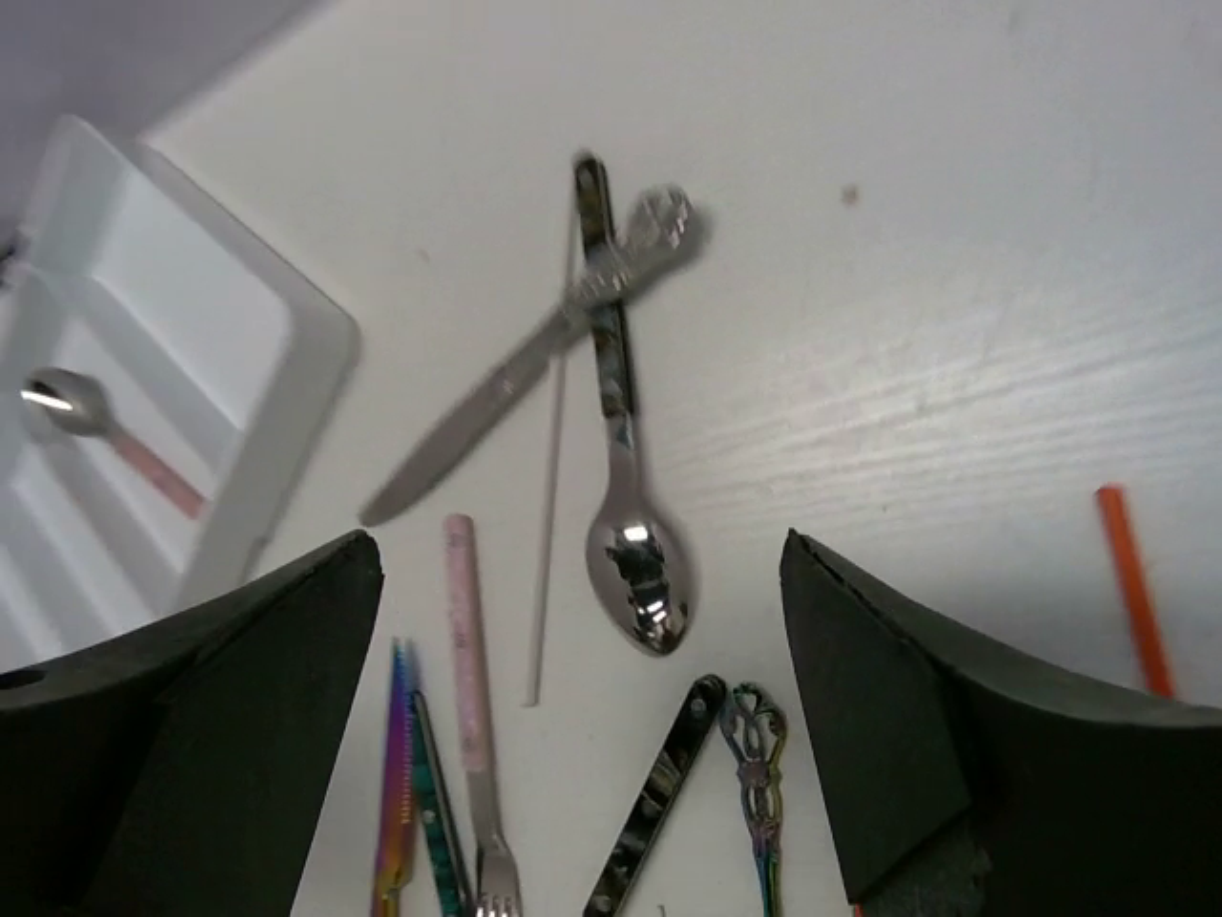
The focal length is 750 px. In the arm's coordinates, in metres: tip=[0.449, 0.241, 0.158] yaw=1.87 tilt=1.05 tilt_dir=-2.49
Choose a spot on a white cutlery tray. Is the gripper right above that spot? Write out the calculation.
White cutlery tray: at (306, 329)
Going straight down, the gripper lands at: (797, 538)
Offset right in the image ≈ -0.230 m
Offset up in the image ≈ 0.096 m
Image right, in the arm's axes = (cos(yaw), sin(yaw)) = (cos(1.87), sin(1.87)) = (-0.295, 0.956)
Image up, in the arm's axes = (-sin(yaw), cos(yaw)) = (-0.956, -0.295)
Move = offset right · image right + offset up · image up = -0.230 · (-0.295, 0.956) + 0.096 · (-0.956, -0.295) = (-0.024, -0.248) m
Target = tip + move = (0.449, 0.241) + (-0.024, -0.248) = (0.425, -0.007) m
Length of the move = √((-0.024)² + (-0.248)²) = 0.249 m
Lined up (within 0.02 m)? 0.249 ≥ 0.02, so no
